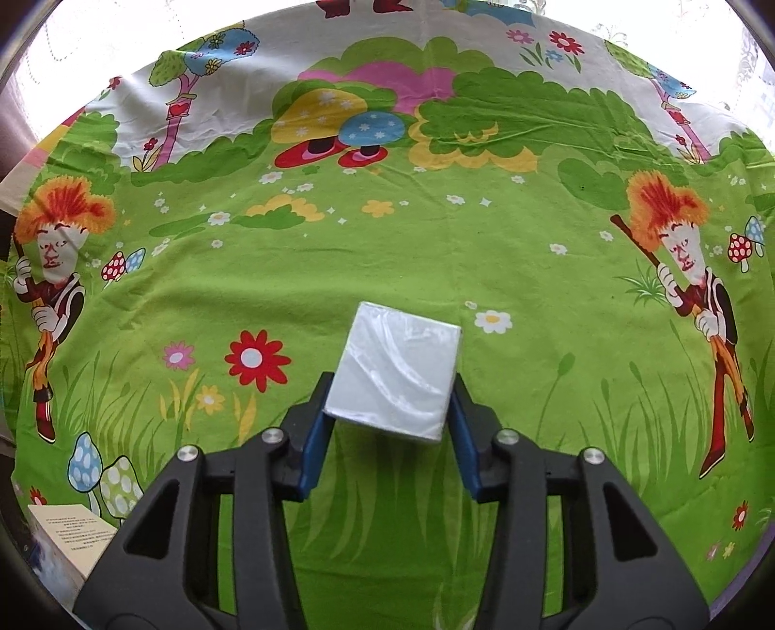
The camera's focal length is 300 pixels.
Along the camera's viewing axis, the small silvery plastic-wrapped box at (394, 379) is 9.7 centimetres out.
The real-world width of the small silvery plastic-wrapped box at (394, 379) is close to 4.0 centimetres.
